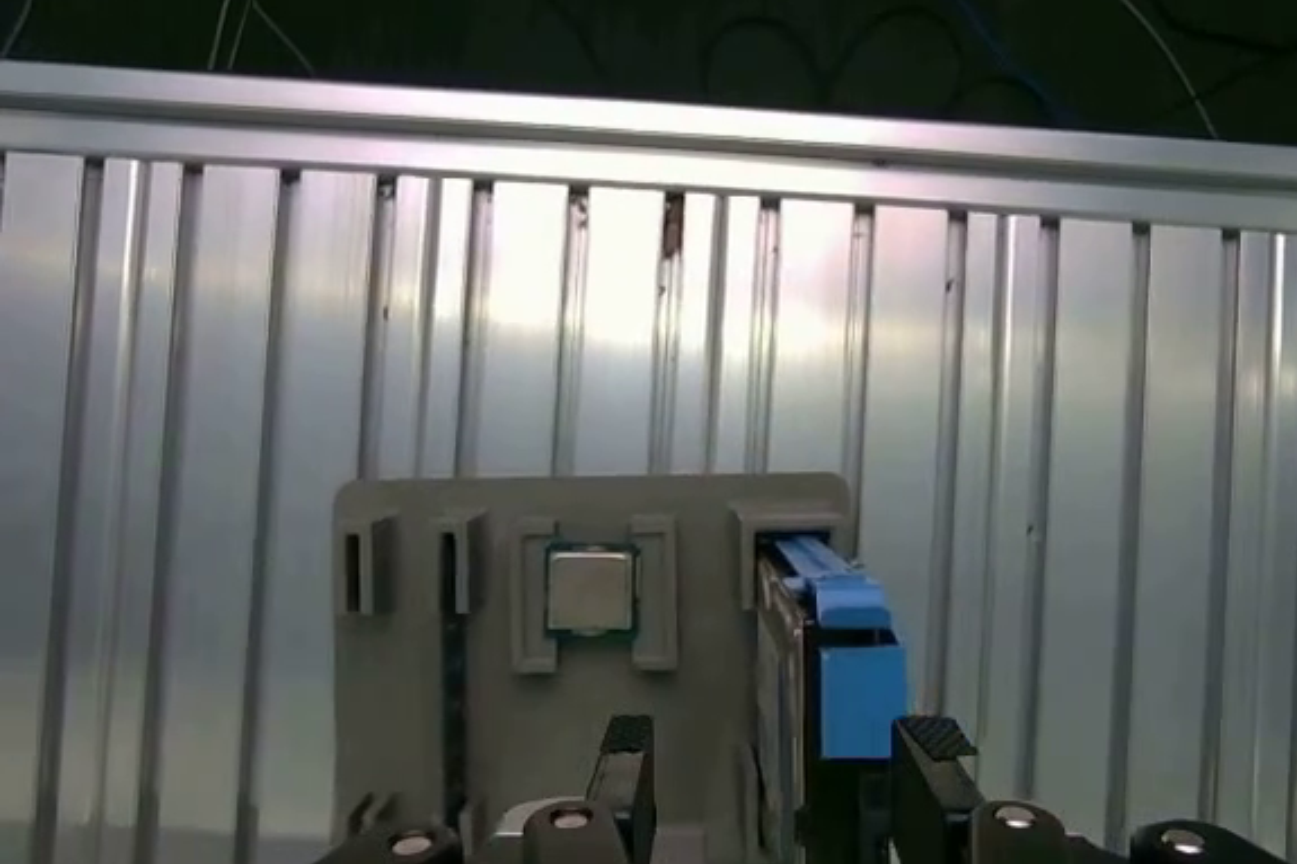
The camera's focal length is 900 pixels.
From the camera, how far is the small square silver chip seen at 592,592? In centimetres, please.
The distance between the lens and the small square silver chip seen at 592,592 is 34.6 centimetres.
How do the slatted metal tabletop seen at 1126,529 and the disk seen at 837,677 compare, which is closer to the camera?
The nearer to the camera, of the slatted metal tabletop seen at 1126,529 and the disk seen at 837,677, is the disk.
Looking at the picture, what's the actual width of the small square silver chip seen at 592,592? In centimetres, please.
The small square silver chip seen at 592,592 is approximately 3.3 centimetres in width.
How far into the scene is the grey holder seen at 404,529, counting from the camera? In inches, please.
The grey holder seen at 404,529 lies at roughly 14.0 inches from the camera.
